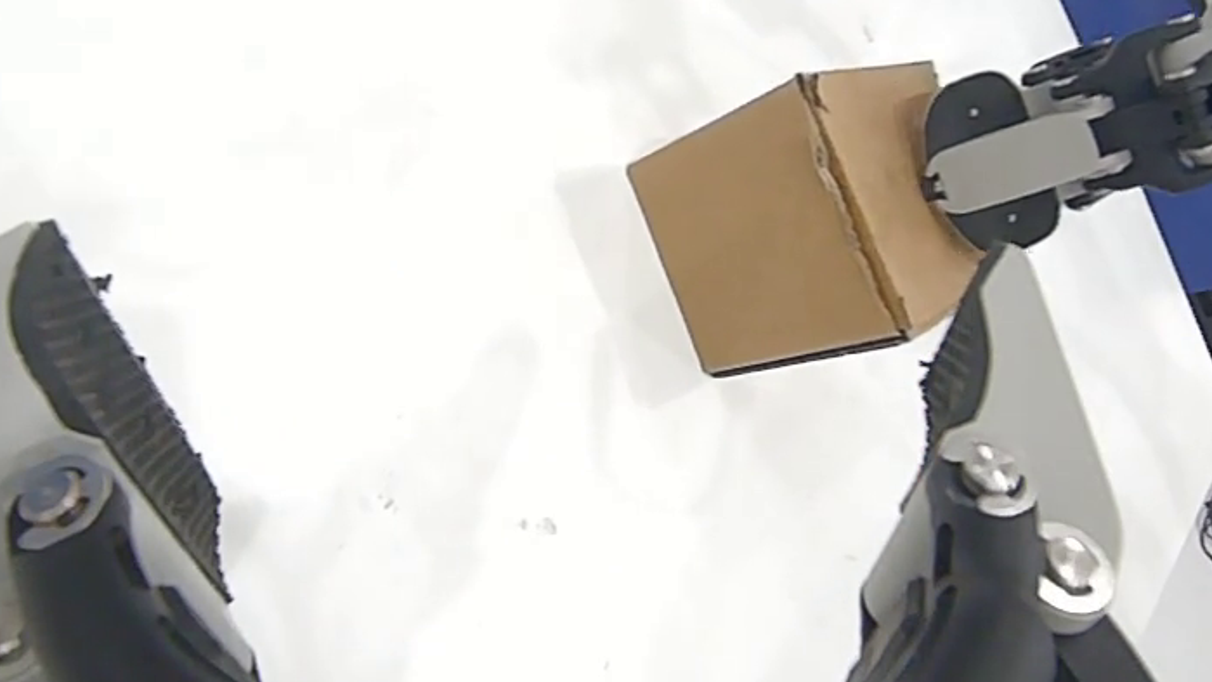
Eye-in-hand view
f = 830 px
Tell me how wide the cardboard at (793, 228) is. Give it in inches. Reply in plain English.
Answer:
The span of the cardboard at (793, 228) from edge to edge is 3.5 in.
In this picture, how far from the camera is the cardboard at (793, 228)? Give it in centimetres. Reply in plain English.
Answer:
The range from the camera to the cardboard at (793, 228) is 26.1 cm.
